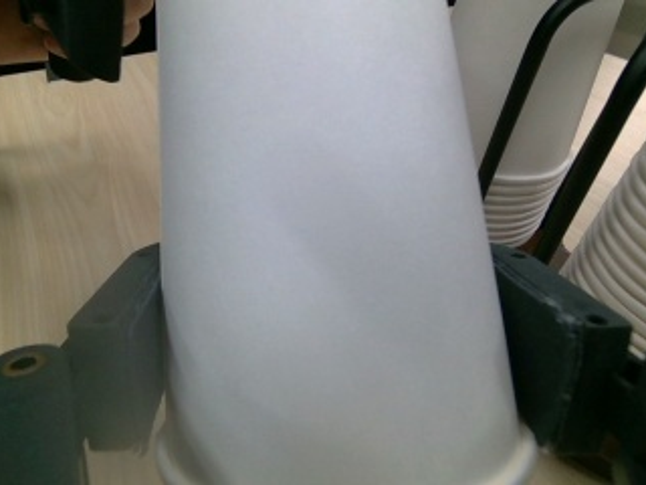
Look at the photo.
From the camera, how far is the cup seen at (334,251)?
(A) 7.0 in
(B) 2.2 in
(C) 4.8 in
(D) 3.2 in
B

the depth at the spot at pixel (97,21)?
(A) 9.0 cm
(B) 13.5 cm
A

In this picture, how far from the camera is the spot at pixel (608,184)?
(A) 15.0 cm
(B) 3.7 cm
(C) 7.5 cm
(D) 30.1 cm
D

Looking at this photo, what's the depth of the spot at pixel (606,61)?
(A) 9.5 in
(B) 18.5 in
B

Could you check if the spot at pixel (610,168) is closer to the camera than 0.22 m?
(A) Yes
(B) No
B

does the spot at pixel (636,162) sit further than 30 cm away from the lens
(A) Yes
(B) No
B

